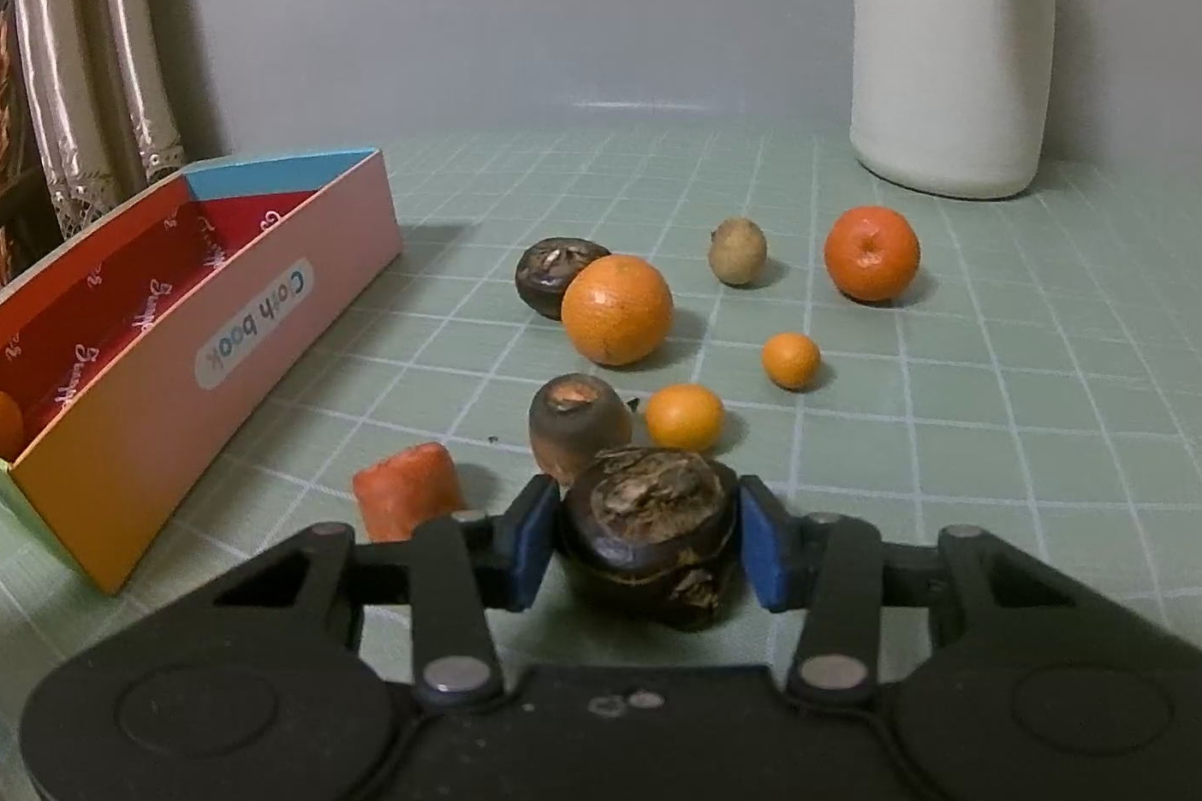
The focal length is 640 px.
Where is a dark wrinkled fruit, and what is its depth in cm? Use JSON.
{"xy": [645, 521], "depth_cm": 11.5}
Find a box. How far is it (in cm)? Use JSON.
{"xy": [141, 340], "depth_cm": 14.9}
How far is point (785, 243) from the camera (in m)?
0.290
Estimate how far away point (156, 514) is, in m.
0.154
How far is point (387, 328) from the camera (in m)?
0.251
